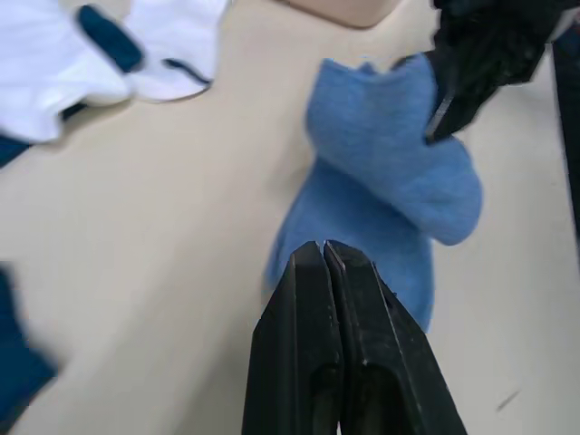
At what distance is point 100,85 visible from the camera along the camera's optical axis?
235mm

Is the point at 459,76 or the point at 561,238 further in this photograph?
the point at 561,238

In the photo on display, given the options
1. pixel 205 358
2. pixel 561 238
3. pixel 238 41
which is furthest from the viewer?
pixel 238 41

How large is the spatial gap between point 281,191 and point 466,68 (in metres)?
0.113

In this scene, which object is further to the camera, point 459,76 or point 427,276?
point 427,276

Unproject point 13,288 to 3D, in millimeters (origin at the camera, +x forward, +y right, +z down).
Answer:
(158, -122, 31)

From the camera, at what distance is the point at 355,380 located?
0.057 metres

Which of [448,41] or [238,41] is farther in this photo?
[238,41]

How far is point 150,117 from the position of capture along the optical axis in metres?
0.239

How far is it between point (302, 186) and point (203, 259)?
7.4 centimetres

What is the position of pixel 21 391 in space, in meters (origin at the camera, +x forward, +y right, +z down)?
(0.130, -0.098, 0.063)

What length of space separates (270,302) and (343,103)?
10.7cm

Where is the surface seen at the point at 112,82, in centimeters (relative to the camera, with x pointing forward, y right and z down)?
(24.0, -11.8, -9.1)

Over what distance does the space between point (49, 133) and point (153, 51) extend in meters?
0.114

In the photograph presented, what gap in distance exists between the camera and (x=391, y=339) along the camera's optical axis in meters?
0.061

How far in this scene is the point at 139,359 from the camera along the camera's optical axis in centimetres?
14.8

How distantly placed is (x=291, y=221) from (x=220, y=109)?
4.29 inches

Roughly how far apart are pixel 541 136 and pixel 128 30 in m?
0.356

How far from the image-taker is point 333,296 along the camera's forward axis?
7.1 cm

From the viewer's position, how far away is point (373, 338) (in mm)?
60

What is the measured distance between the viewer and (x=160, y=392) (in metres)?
0.142

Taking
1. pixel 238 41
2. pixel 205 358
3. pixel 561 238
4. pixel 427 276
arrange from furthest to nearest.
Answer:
pixel 238 41 > pixel 561 238 > pixel 427 276 > pixel 205 358

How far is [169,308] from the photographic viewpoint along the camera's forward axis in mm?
162
